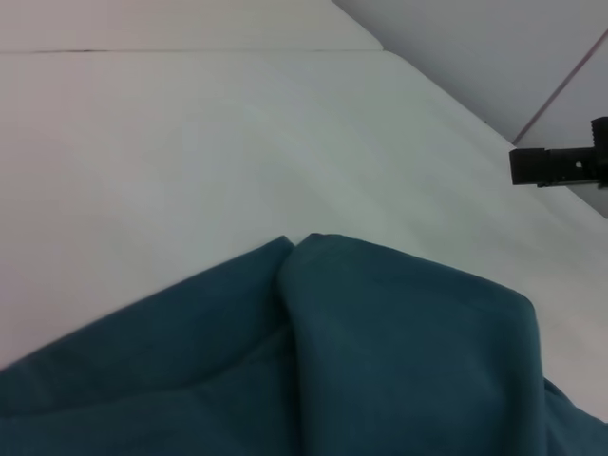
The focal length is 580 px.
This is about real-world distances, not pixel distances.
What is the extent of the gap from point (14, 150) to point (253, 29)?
33.1 cm

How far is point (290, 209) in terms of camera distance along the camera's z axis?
0.363 metres

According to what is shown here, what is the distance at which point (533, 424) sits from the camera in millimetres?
282

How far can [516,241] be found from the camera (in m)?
0.494

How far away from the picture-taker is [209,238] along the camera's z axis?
0.306 meters

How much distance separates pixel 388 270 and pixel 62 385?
7.55 inches

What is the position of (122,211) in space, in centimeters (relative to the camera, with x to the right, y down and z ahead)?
(-8.8, -1.0, 29.0)

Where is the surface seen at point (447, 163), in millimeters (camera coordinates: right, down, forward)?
(142, -65, 549)

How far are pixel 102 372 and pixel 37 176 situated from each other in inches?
4.46

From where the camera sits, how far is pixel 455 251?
1.407 feet

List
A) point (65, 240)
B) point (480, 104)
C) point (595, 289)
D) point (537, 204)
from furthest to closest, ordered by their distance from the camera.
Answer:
point (480, 104)
point (537, 204)
point (595, 289)
point (65, 240)

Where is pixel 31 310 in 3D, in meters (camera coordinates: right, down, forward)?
(-0.103, 0.030, 0.226)

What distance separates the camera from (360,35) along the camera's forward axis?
2.370ft

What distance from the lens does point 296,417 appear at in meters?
0.243

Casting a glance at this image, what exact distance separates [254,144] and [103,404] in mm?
231

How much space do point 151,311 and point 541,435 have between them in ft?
0.628

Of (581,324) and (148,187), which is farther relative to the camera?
(581,324)

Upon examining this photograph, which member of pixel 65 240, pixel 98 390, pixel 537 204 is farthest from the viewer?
pixel 537 204

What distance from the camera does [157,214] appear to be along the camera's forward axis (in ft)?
0.988

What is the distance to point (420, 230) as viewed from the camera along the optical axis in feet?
1.398

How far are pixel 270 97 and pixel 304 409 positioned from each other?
0.291 metres

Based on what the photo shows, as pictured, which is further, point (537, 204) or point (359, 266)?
point (537, 204)

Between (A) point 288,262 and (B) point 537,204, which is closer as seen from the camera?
(A) point 288,262
